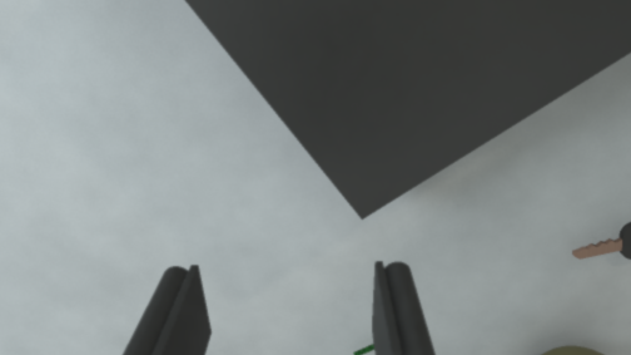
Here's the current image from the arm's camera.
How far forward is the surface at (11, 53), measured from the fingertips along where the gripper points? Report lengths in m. 0.12 metres
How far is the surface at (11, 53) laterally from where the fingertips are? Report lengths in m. 0.13 metres to the left
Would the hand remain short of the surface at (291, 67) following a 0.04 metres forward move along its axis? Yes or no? Yes
